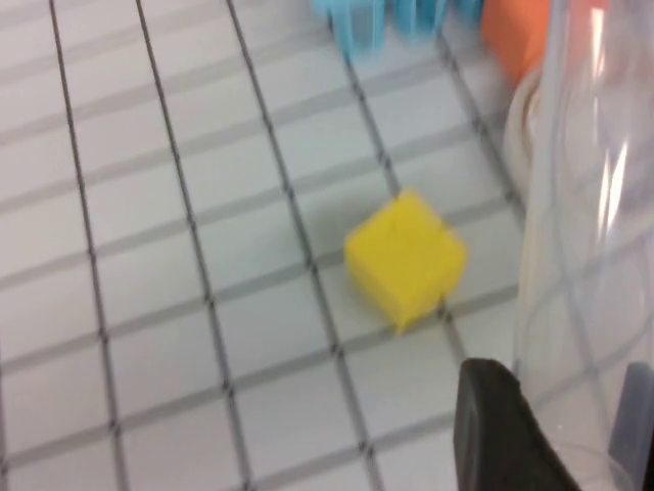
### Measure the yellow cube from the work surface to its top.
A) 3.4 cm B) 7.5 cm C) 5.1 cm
A)

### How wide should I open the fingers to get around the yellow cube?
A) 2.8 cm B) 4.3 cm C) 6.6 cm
B)

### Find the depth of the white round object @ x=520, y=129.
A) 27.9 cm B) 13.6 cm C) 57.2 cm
A)

